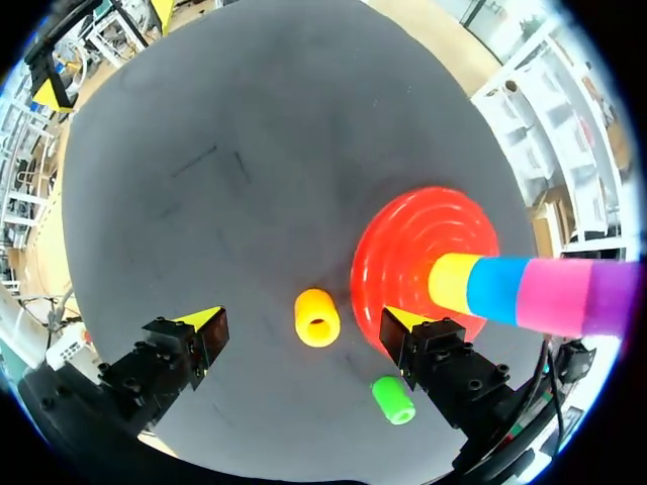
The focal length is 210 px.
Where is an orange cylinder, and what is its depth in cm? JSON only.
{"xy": [316, 316], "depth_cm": 12.2}
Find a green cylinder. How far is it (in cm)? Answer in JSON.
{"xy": [392, 400], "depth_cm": 13.7}
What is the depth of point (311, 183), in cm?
18.2
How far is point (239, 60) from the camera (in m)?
0.189
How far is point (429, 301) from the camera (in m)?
0.155
